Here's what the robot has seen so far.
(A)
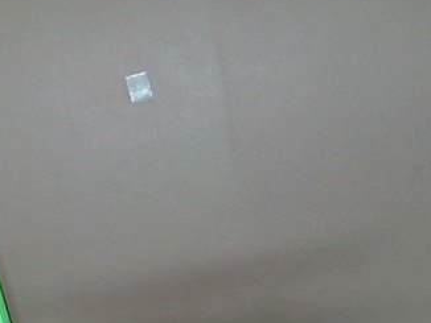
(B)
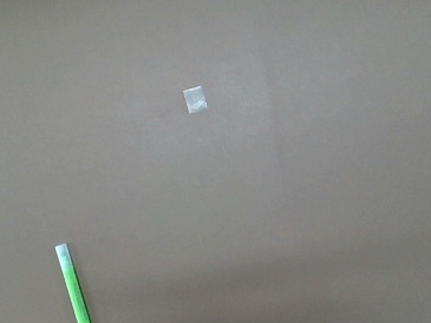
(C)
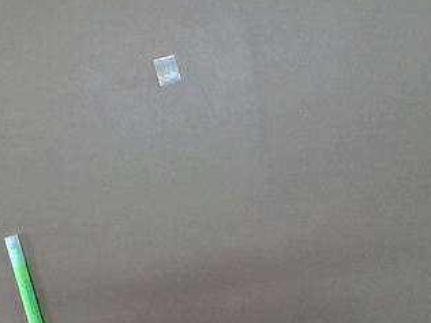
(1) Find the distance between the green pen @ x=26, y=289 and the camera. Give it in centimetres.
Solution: about 58.4 centimetres
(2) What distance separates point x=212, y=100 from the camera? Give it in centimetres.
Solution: about 58.4 centimetres
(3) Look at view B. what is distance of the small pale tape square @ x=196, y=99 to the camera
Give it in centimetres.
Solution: about 58.6 centimetres
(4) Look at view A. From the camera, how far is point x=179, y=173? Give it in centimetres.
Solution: about 57.5 centimetres
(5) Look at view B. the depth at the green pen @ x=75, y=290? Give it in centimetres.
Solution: about 58.6 centimetres
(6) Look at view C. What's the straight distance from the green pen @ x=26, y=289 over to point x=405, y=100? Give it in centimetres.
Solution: about 46.8 centimetres
